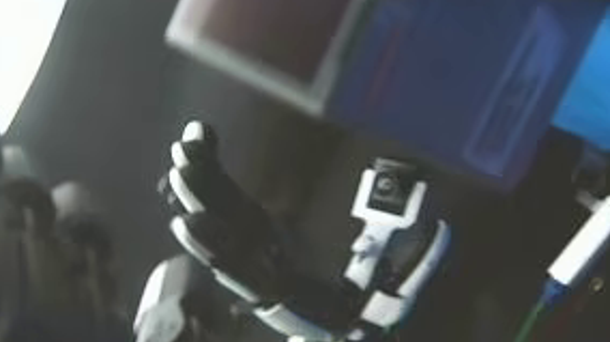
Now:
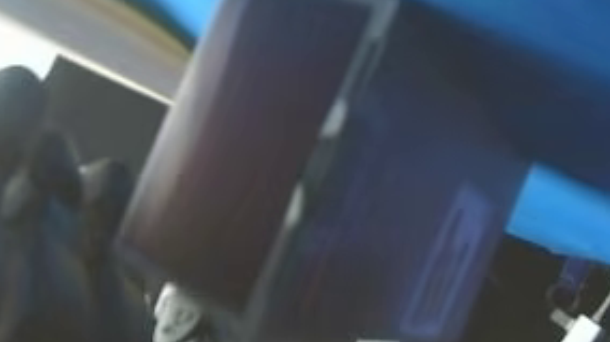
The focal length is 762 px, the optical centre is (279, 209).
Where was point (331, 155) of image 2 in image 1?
out of view
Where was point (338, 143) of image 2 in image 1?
out of view
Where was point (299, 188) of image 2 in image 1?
out of view
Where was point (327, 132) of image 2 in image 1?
out of view
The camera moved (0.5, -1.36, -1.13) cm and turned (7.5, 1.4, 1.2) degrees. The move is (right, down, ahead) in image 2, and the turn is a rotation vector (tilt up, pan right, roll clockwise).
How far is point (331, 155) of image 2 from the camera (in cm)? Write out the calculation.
Same point in image 1: out of view, so can't triangulate
Depth by eye ≈ 8.9 cm
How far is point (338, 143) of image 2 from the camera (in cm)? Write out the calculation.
Same point in image 1: out of view, so can't triangulate
Depth by eye ≈ 8.9 cm
